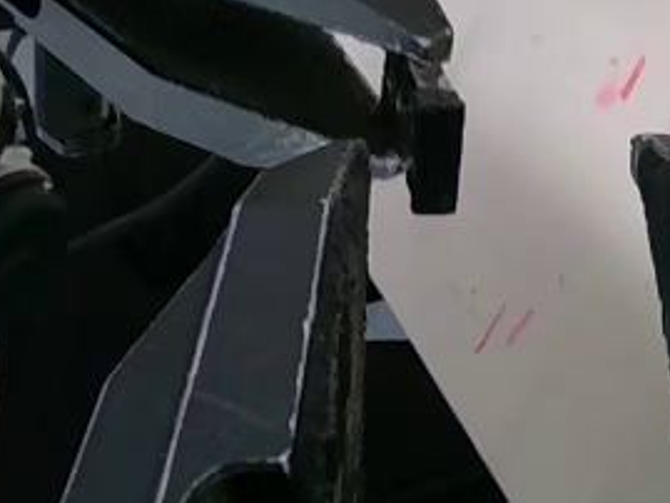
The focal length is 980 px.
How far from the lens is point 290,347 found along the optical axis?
0.216ft

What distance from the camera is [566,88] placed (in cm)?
28.7

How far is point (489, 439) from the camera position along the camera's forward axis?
1.035 ft

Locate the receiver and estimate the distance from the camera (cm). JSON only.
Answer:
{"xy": [432, 133], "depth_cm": 10.3}

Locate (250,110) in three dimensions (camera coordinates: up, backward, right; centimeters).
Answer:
(1.8, -12.0, -1.1)

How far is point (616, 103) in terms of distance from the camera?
0.889 feet

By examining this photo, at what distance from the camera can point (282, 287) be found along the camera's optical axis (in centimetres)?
7.0

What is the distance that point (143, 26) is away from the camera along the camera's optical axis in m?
0.13

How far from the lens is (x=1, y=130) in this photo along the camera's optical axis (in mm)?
308

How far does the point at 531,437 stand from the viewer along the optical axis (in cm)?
29.9

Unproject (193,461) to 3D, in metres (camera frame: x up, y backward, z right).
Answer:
(-0.012, -0.061, -0.009)
